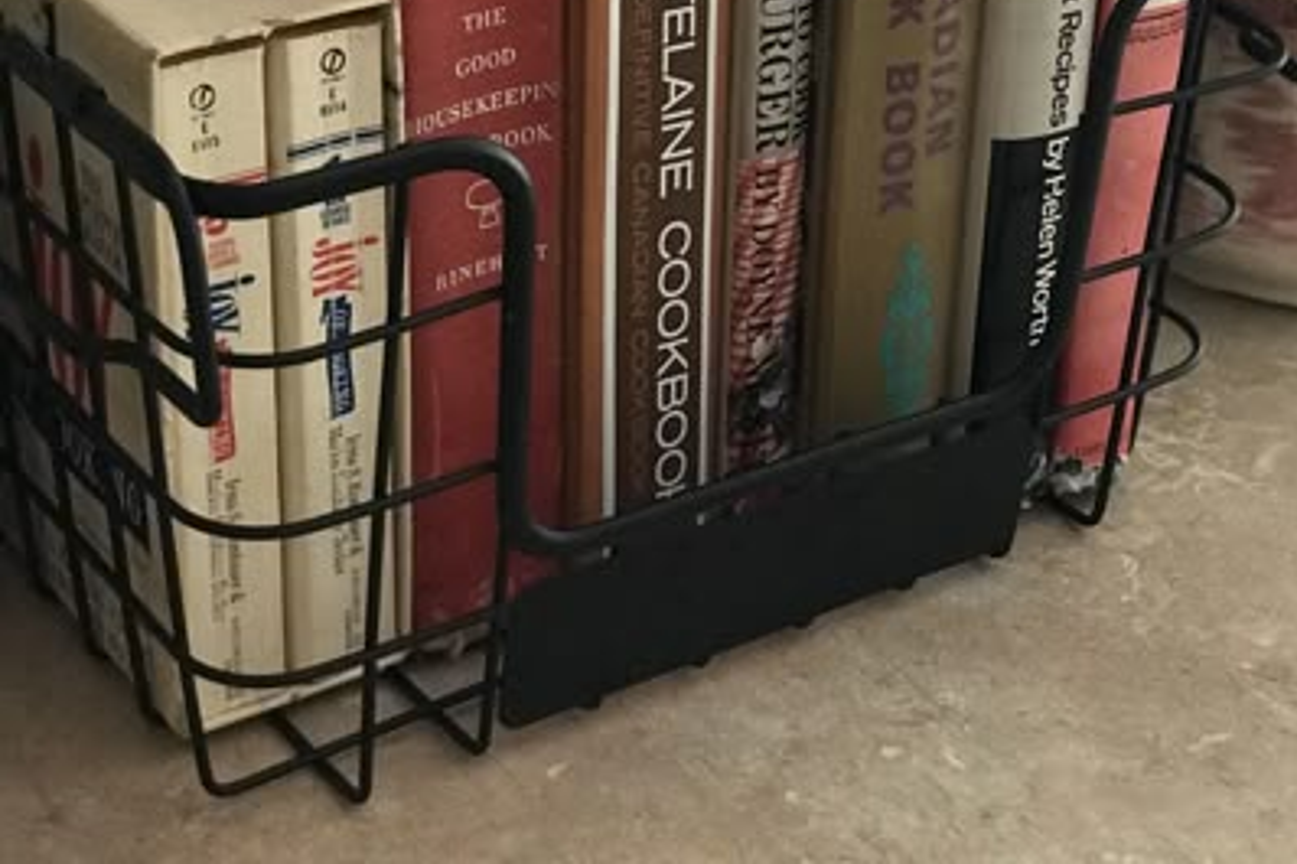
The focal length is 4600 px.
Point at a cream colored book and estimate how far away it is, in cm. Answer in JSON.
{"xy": [327, 314], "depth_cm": 131.2}
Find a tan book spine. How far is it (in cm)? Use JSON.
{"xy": [897, 89], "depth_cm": 137.2}
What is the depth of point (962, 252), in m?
1.41
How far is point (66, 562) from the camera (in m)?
1.40
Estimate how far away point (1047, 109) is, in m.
1.40
